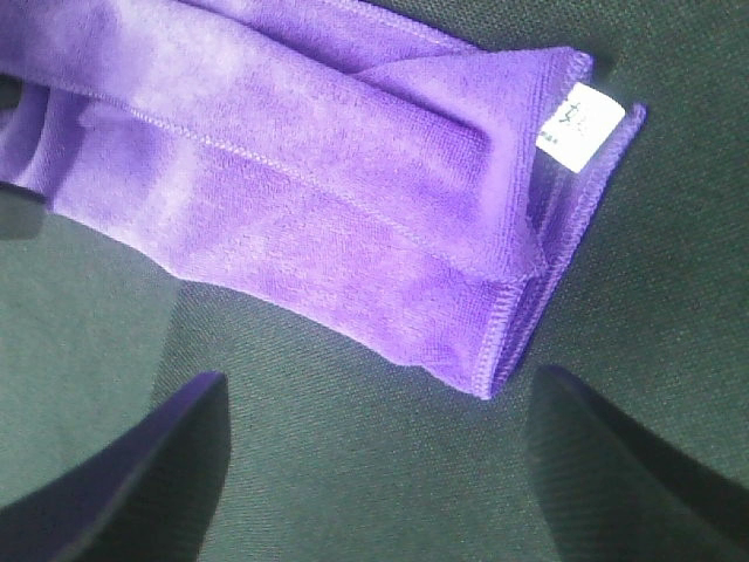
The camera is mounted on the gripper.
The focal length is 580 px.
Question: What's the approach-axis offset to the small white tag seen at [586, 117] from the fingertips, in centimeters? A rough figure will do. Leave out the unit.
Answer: 9

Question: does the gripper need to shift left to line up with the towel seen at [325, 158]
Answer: Yes.

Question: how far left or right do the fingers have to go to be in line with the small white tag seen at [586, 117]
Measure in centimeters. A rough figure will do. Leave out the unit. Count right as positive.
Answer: +7

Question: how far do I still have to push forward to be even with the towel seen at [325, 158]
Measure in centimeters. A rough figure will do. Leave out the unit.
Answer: 11

